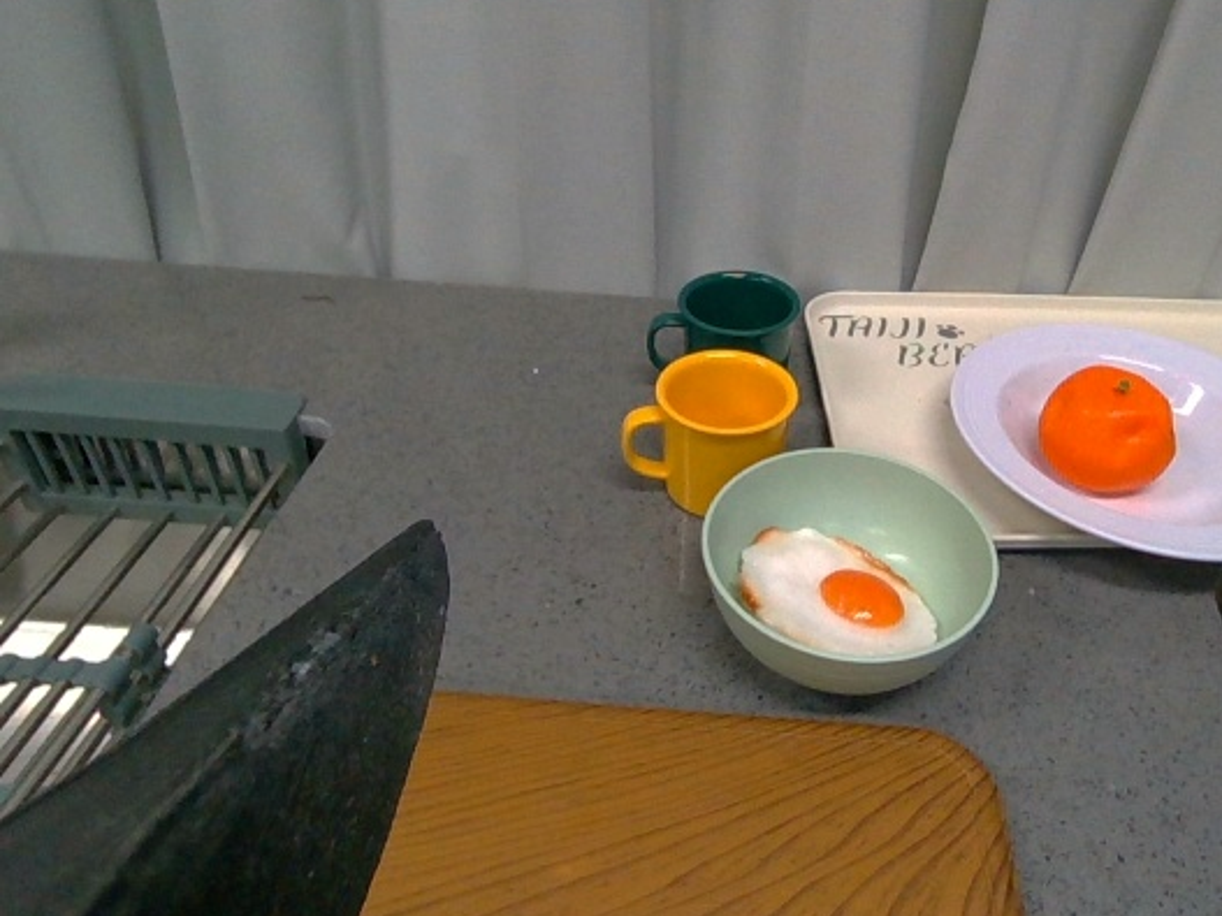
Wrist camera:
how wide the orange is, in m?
0.074m.
